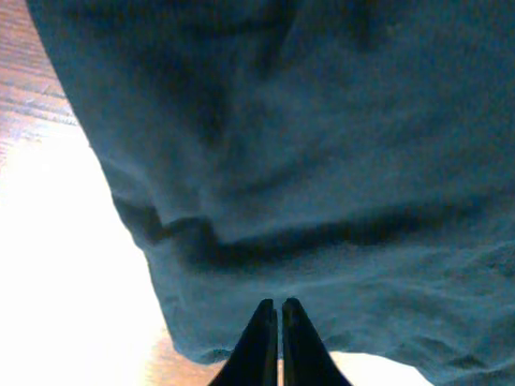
[request] Measure the gap from the fingertips to the garment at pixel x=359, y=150.
[reply] 0.075 m
